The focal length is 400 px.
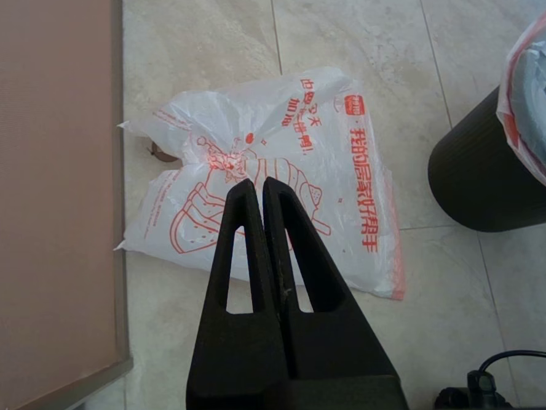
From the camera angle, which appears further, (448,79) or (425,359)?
(448,79)

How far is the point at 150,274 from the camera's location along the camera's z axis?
65.6 cm

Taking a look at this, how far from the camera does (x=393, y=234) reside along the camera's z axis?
2.285 feet

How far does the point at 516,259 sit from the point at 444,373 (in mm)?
236

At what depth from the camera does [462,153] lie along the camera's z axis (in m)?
0.638

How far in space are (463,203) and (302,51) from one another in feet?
1.394

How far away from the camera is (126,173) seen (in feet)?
2.299

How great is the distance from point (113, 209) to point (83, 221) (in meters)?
0.112

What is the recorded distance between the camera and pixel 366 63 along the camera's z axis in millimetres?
850

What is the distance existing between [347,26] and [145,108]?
46.0 cm

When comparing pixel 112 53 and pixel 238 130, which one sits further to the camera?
pixel 112 53

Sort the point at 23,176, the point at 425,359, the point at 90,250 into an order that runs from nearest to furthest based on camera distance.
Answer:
the point at 23,176
the point at 90,250
the point at 425,359

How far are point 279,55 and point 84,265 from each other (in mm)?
566

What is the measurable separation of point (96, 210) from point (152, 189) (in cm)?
9.1

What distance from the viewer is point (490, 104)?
561 millimetres

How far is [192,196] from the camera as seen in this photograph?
0.541 metres

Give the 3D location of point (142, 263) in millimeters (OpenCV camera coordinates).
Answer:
(-221, 98, 660)

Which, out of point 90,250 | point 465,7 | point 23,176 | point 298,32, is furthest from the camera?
point 465,7

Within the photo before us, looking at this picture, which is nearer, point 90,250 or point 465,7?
point 90,250

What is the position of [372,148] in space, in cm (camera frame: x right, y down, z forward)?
(17.0, -9.9, 72.6)

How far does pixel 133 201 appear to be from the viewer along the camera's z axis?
0.687 metres

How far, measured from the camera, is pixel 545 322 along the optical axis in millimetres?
716

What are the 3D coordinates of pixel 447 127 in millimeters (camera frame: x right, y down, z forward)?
(334, -149, 822)
